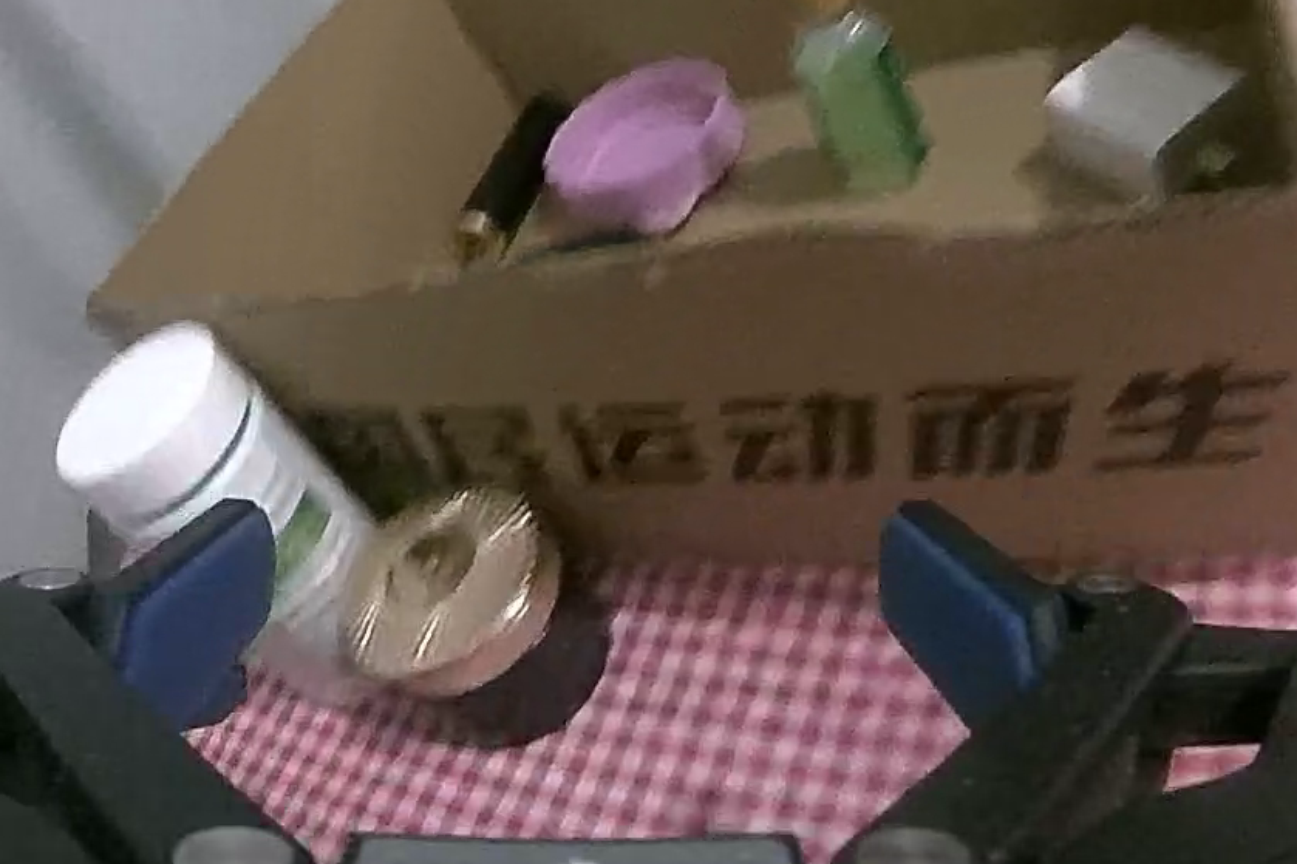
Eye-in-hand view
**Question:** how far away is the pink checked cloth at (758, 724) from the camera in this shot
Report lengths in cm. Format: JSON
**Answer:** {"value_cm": 25.7}

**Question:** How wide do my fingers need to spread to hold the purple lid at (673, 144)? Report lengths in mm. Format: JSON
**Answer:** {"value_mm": 80}

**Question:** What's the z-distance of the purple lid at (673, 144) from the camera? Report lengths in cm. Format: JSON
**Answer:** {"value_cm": 45.4}

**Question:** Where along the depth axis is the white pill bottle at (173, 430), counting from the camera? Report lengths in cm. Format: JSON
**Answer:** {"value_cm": 26.4}

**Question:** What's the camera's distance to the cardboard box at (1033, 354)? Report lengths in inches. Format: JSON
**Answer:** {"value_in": 8.0}

